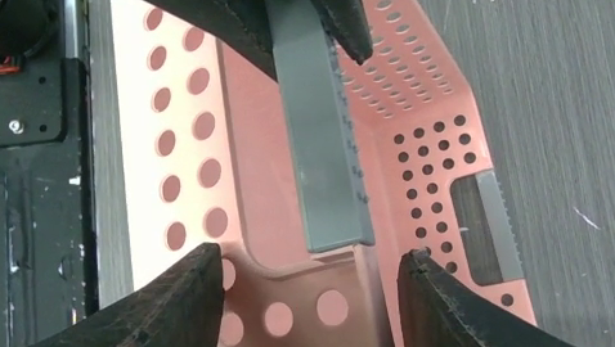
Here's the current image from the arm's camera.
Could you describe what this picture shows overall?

A pink plastic basket full of round holes sits on a grey, wood-grained surface. A flat grey-green bar crosses the view over the basket, with a black gripper-like part at its upper end. Two dark fingers reach in from the bottom edge, and some black equipment is visible at the left.

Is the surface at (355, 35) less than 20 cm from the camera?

Yep

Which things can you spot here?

I can see a pink basket with holes, a grey-green bar, black gripper parts, some dark equipment and a grey wood-grained surface.

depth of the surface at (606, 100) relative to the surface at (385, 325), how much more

29.6 cm farther.

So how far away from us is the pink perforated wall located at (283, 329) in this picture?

13.7 cm, roughly.

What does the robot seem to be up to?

Apparently handling a pink basket

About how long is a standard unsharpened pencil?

A standard unsharpened pencil is about 19 centimetres long.

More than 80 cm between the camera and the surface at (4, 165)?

Nope

